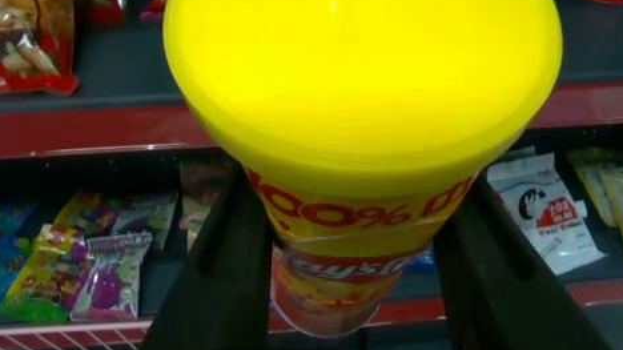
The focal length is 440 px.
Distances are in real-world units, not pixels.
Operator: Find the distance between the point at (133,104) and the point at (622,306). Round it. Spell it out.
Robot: One hundred twenty-nine centimetres
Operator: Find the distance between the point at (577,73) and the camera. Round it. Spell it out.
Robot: Forty centimetres
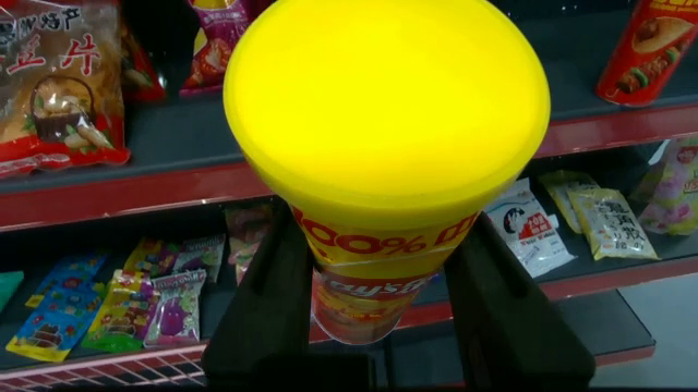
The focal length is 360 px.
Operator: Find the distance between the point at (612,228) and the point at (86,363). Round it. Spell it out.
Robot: One hundred twelve centimetres
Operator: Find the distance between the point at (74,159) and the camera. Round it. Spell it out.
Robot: Thirty-nine centimetres
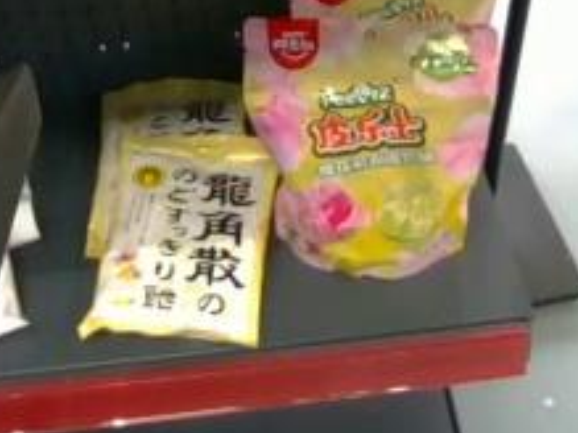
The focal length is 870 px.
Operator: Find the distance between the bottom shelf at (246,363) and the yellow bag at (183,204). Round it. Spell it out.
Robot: Fourteen centimetres
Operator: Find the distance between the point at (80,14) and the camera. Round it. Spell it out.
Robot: Seventy-six centimetres
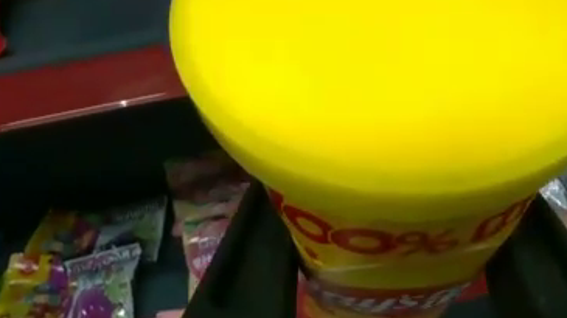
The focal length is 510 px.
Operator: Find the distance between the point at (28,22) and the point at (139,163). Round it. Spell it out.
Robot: Forty-three centimetres
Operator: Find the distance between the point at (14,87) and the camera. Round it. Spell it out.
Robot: Forty-one centimetres
